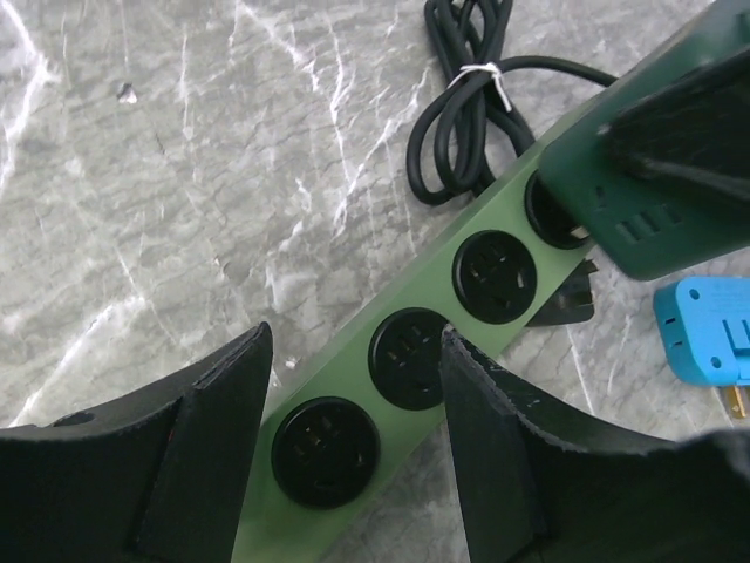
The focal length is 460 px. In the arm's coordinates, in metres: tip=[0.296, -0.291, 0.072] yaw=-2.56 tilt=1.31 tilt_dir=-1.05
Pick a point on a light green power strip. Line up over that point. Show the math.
Light green power strip: at (451, 317)
Where the gripper would land: (348, 349)
Offset right in the picture ~ 0.038 m
Offset up in the picture ~ 0.014 m
Picture right, in the arm's axes = (cos(yaw), sin(yaw)) = (cos(-2.56), sin(-2.56)) = (-0.836, -0.549)
Picture up, in the arm's axes = (-sin(yaw), cos(yaw)) = (0.549, -0.836)
Move = offset right * picture right + offset up * picture up = 0.038 * (-0.836, -0.549) + 0.014 * (0.549, -0.836) = (-0.024, -0.033) m
Goal = tip + move = (0.296, -0.291) + (-0.024, -0.033) = (0.272, -0.324) m
Distance to move = sqrt((-0.024)**2 + (-0.033)**2) = 0.041 m
Lined up before moving (within 0.02 m)? 0.041 >= 0.02, so no
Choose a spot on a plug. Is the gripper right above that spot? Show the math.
Plug: at (656, 194)
Where the gripper would land: (348, 349)
Offset right in the picture ~ 0.076 m
Offset up in the picture ~ 0.032 m
Picture right, in the arm's axes = (cos(yaw), sin(yaw)) = (cos(-2.56), sin(-2.56)) = (-0.836, -0.549)
Picture up, in the arm's axes = (-sin(yaw), cos(yaw)) = (0.549, -0.836)
Move = offset right * picture right + offset up * picture up = 0.076 * (-0.836, -0.549) + 0.032 * (0.549, -0.836) = (-0.046, -0.068) m
Goal = tip + move = (0.296, -0.291) + (-0.046, -0.068) = (0.250, -0.359) m
Distance to move = sqrt((-0.046)**2 + (-0.068)**2) = 0.082 m
Lined up (within 0.02 m)? 0.082 >= 0.02, so no
